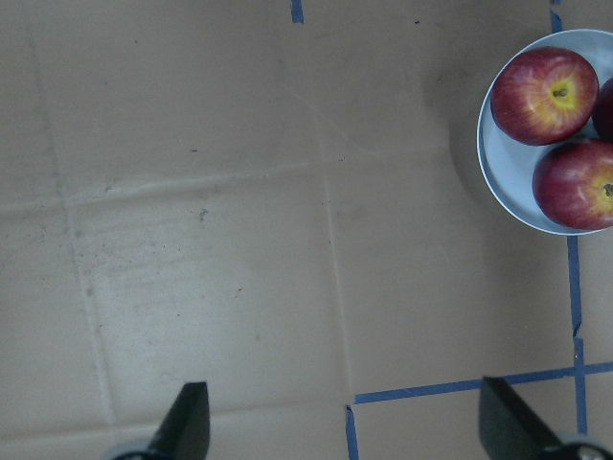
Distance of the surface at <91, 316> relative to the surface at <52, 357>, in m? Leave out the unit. 0.060
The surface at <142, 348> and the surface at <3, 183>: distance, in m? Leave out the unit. 0.208
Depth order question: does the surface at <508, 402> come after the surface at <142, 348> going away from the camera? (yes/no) No
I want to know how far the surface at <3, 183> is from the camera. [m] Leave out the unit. 0.424
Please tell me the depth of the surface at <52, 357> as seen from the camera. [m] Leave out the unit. 0.443
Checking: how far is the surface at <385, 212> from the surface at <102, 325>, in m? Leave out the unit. 0.300
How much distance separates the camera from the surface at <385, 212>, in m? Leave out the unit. 0.427
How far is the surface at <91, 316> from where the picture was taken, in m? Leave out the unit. 0.438
